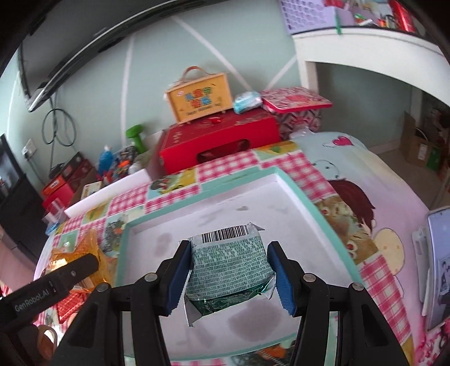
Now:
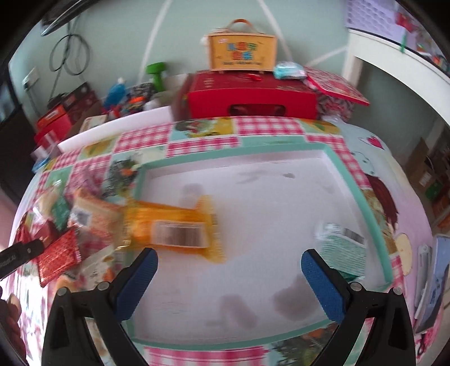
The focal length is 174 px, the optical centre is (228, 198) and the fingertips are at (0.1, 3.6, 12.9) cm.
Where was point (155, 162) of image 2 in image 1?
[136, 220]
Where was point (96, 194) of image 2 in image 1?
[98, 251]
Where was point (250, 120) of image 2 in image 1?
[209, 165]
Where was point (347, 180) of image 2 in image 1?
[299, 197]
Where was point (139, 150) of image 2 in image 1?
[125, 211]
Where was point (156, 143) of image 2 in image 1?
[137, 203]
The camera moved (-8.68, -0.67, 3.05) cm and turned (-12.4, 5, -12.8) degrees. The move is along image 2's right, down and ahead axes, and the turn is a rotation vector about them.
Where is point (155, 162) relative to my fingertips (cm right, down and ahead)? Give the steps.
Same point in image 1: (136, 220)
Lens distortion: too large to triangulate
Estimated depth ≈ 23.0 cm
Right of the camera ≈ -10.3 cm
Down from the camera ≈ -5.1 cm
From the fingertips = (right, down, depth) - fingertips = (-10.3, -5.1, 23.0) - (0.1, 3.6, 12.9) = (-10.4, -8.7, 10.1) cm
Is that point where the fingertips would close? no
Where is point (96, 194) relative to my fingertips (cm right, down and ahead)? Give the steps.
Same point in image 1: (98, 251)
Lens distortion: too large to triangulate
Estimated depth ≈ 21.2 cm
Right of the camera ≈ -20.4 cm
Down from the camera ≈ -0.6 cm
From the fingertips = (right, down, depth) - fingertips = (-20.4, -0.6, 21.2) - (0.1, 3.6, 12.9) = (-20.5, -4.2, 8.3) cm
Is that point where the fingertips would close? no
